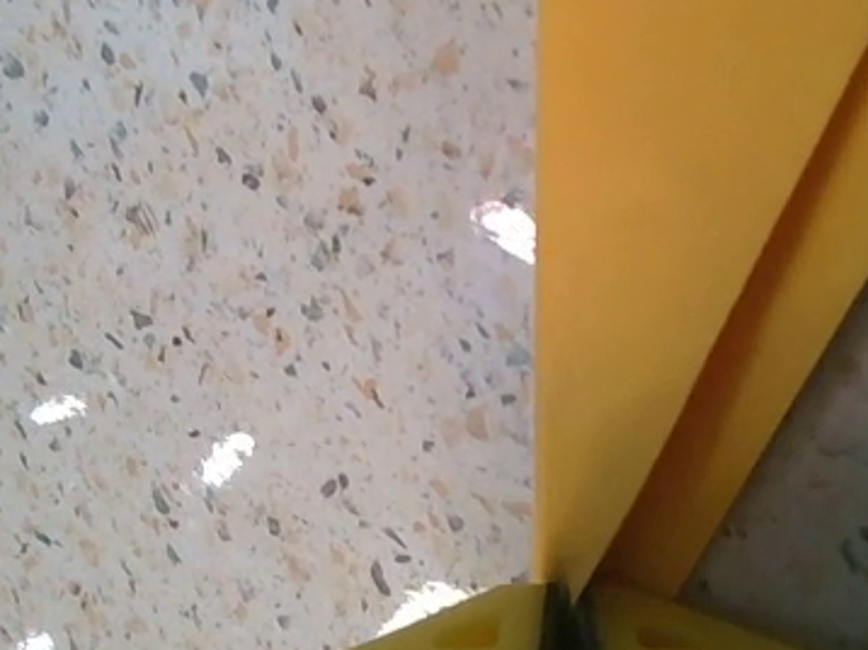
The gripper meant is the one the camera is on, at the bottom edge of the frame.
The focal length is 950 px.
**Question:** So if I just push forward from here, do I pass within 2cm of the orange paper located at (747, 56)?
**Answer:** no

